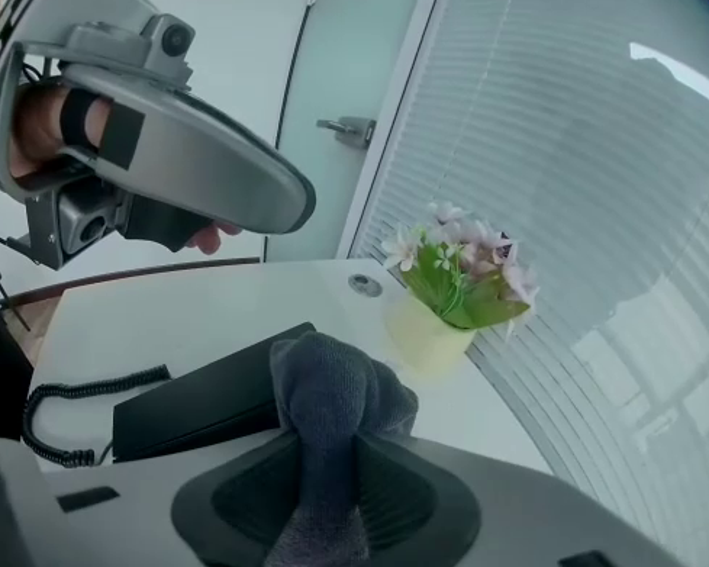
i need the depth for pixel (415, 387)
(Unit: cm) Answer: About 25.9 cm.
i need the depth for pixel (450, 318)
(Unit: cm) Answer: About 26.7 cm.
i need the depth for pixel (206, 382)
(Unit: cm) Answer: About 12.1 cm.
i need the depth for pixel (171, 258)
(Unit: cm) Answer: About 116.8 cm.
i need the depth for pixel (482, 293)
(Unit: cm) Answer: About 24.5 cm.
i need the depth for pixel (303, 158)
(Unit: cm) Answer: About 88.2 cm.
